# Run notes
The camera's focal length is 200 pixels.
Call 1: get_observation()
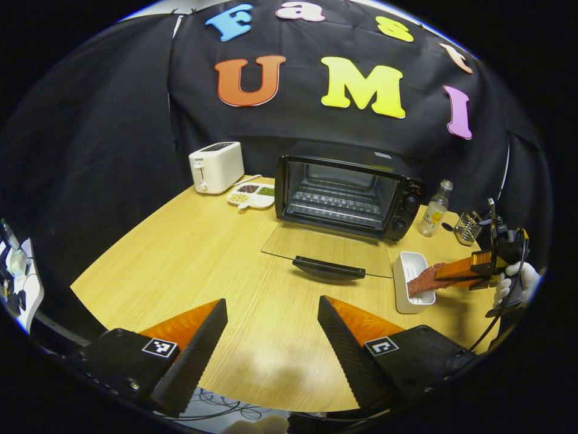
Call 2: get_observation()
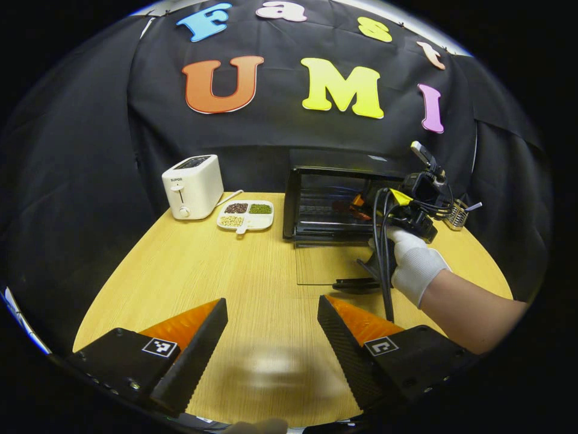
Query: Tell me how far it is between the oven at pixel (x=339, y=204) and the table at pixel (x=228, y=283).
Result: 370 mm
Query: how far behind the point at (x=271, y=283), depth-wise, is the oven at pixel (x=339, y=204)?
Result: 191 mm
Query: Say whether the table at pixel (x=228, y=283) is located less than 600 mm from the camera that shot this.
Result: yes
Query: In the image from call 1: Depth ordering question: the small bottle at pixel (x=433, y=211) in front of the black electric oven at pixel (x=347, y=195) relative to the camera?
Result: yes
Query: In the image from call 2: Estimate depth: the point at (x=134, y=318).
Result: 209 mm
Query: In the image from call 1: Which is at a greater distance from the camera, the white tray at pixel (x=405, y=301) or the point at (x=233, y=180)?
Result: the point at (x=233, y=180)
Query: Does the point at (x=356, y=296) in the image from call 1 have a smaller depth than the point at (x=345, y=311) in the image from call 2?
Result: no
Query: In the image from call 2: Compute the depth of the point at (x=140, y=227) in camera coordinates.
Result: 635 mm
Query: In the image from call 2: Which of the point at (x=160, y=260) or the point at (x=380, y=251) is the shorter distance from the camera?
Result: the point at (x=380, y=251)
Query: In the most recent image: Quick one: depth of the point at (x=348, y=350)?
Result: 80 mm
